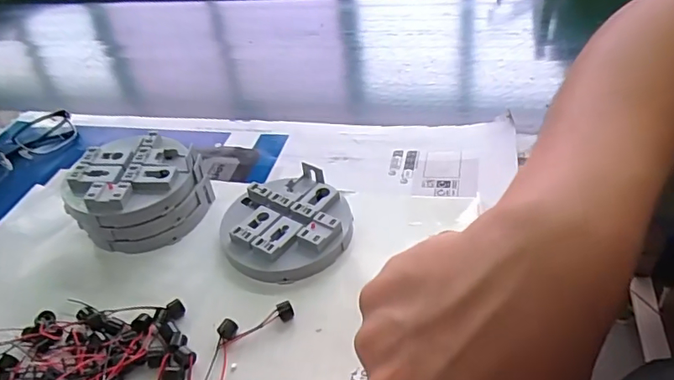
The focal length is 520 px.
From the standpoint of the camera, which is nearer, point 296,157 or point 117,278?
point 117,278

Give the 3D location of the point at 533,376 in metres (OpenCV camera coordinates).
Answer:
(0.069, 0.066, 0.182)

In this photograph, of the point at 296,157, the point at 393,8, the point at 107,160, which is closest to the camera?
the point at 107,160

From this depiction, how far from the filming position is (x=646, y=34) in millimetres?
271

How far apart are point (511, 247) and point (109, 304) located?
305 mm

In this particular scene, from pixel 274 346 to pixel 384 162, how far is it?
0.679ft

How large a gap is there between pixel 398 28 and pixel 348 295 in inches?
18.79

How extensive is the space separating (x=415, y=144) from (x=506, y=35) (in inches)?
10.66

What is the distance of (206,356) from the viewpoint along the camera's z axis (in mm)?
339

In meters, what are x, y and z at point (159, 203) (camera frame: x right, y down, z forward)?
(-0.139, 0.010, 0.404)

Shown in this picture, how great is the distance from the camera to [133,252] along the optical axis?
1.379 feet

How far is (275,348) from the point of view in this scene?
13.35 inches

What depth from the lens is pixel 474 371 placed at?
0.603 ft

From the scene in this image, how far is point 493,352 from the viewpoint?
0.18m

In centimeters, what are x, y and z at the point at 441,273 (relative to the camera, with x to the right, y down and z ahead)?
(4.2, 3.3, 20.4)

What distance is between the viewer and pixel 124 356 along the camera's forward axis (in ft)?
1.08

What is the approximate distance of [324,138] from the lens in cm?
51.9

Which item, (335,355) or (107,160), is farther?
(107,160)

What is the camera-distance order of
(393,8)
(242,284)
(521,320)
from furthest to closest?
(393,8)
(242,284)
(521,320)

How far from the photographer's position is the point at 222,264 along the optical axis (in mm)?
399

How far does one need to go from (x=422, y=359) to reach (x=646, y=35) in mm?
211

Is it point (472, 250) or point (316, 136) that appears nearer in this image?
point (472, 250)

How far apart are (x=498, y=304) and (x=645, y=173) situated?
84 millimetres
